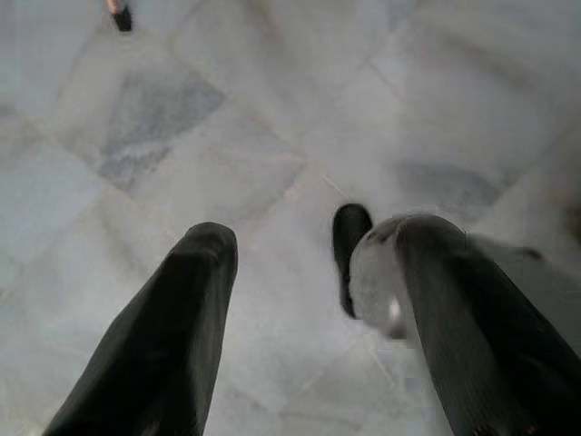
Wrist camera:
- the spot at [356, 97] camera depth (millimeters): 613
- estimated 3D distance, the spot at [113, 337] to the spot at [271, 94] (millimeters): 601
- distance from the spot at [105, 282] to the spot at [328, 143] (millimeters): 465
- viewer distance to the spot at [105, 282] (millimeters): 657
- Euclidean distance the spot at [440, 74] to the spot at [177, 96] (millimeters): 442
